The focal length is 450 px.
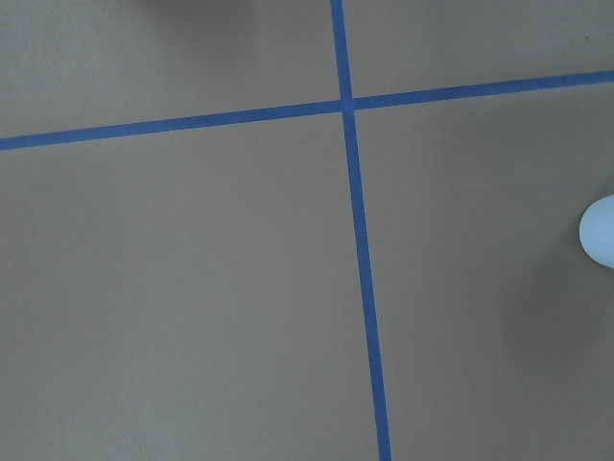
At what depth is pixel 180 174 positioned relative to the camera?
1.228ft

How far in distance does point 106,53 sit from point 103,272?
18.4 cm

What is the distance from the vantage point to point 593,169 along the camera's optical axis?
1.212ft

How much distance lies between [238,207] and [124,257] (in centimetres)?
10.5

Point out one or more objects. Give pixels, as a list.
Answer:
- cup (601,230)

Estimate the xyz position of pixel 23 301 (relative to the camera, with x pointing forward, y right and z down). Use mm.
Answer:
(377, -241, 58)

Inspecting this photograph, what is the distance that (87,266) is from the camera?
0.376 meters

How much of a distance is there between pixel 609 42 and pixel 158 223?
15.95 inches

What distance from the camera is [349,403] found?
0.374m

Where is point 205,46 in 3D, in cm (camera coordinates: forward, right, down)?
(37.3, -8.5, -15.6)

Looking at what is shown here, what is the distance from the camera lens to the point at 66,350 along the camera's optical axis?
377 millimetres

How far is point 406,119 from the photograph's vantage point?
37.1 cm

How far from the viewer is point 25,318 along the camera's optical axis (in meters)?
0.377

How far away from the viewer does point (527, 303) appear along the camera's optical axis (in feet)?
1.219

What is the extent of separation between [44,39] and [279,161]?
224 mm
